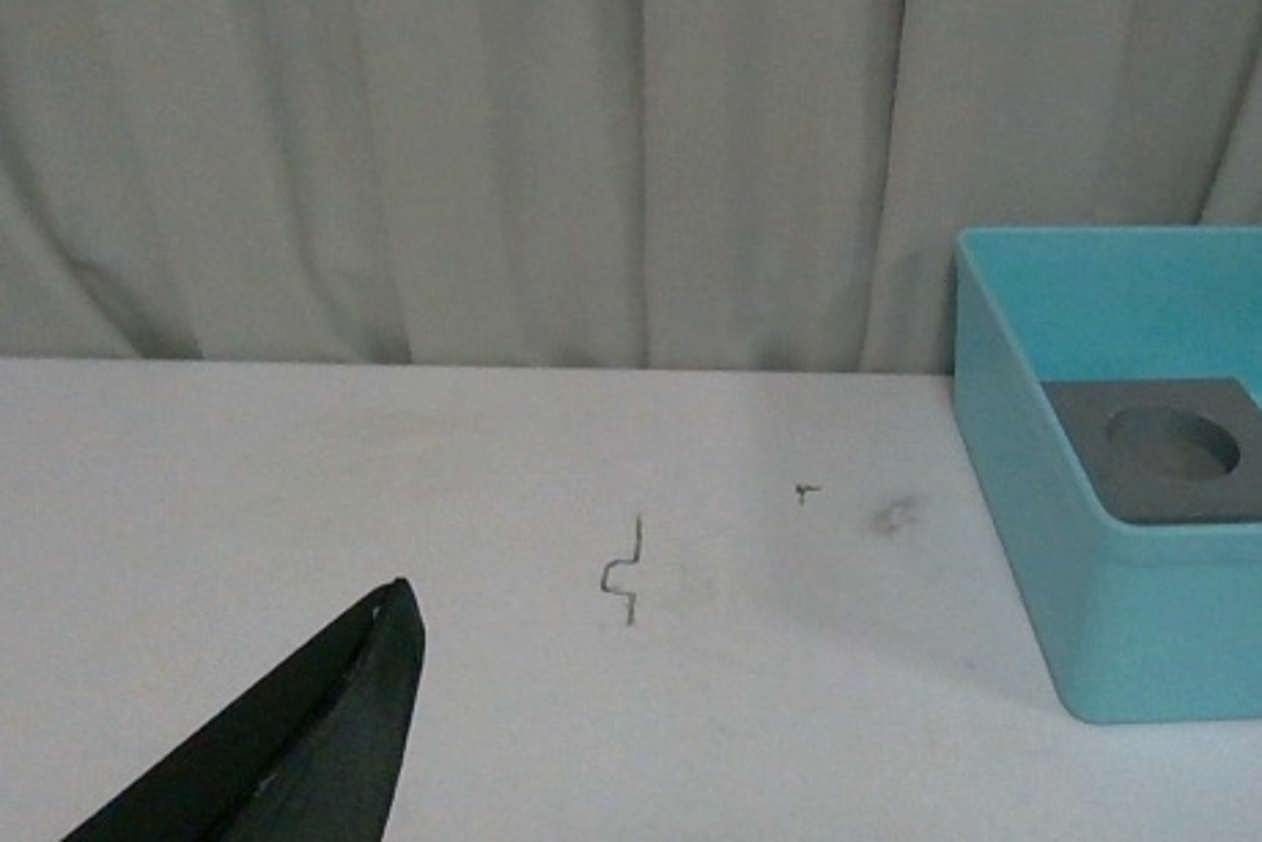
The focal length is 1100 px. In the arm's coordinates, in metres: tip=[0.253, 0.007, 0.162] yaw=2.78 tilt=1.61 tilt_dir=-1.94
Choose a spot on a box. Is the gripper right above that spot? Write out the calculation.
Box: pixel (1186, 610)
Spot straight below the gripper: below the image
Gap right in the image ~ 0.148 m
Gap up in the image ~ 0.208 m
Image right, in the arm's axes = (cos(yaw), sin(yaw)) = (cos(2.78), sin(2.78)) = (-0.935, 0.354)
Image up, in the arm's axes = (-sin(yaw), cos(yaw)) = (-0.354, -0.935)
Move = gap right * image right + gap up * image up = 0.148 * (-0.935, 0.354) + 0.208 * (-0.354, -0.935) = (-0.212, -0.142) m
New position = tip + move = (0.253, 0.007) + (-0.212, -0.142) = (0.041, -0.135) m
Length of the move = sqrt((-0.212)**2 + (-0.142)**2) = 0.255 m
Lined up (within 0.02 m)? 0.255 >= 0.02, so no
